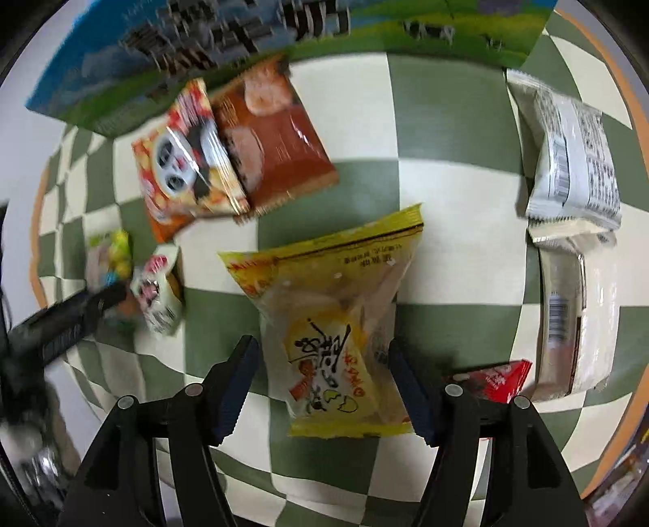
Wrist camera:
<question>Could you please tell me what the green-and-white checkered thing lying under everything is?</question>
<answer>A tablecloth</answer>
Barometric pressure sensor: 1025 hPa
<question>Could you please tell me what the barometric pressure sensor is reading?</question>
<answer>1025 hPa</answer>
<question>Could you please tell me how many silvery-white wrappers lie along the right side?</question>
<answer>Two wrappers</answer>
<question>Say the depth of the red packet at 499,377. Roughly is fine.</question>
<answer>100 mm</answer>
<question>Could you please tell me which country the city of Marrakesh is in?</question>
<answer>Marrakesh is in Morocco.</answer>
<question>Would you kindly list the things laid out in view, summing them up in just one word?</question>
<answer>Packets</answer>
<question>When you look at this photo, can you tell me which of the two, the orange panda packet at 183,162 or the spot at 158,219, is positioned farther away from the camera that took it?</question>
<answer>the spot at 158,219</answer>
